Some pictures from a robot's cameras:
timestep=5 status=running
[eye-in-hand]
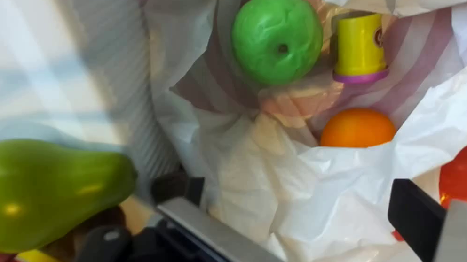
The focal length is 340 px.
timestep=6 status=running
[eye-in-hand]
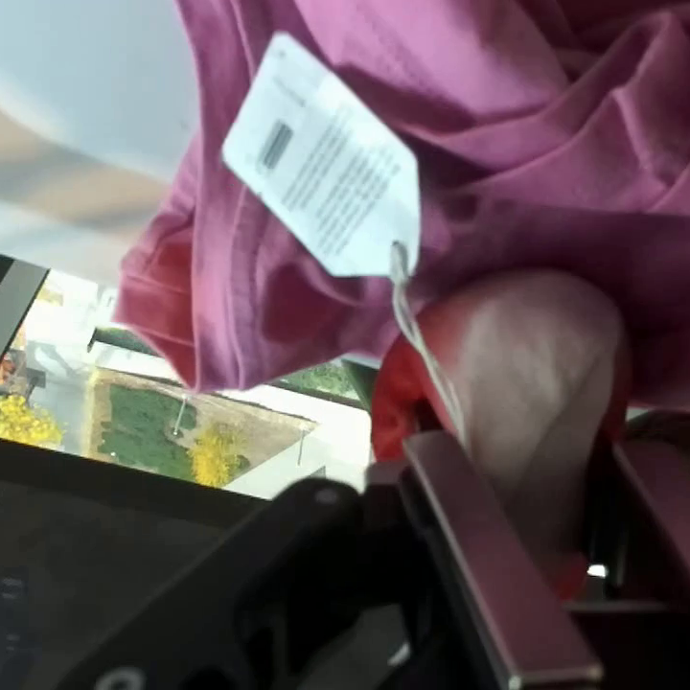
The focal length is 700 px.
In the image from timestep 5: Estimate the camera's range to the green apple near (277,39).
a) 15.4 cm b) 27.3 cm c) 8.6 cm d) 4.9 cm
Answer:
b
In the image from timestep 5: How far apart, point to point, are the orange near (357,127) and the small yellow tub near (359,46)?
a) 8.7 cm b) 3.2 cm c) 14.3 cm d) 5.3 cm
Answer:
a
